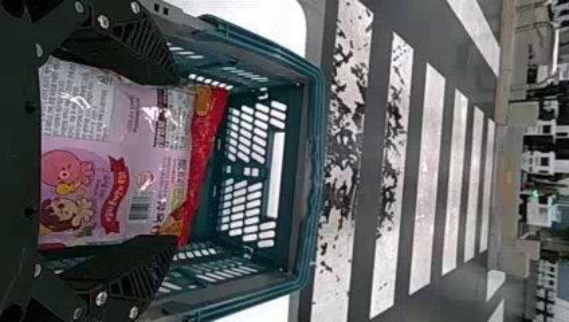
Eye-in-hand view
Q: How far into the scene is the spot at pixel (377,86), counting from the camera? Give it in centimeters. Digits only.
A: 216.3
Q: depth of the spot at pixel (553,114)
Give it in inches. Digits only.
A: 261.1
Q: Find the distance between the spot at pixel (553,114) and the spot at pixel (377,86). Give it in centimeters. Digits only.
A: 709.2
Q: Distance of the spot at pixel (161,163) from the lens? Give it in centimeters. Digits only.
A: 27.2
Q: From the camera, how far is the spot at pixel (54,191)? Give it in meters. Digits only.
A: 0.218
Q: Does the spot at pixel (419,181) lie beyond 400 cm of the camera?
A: no
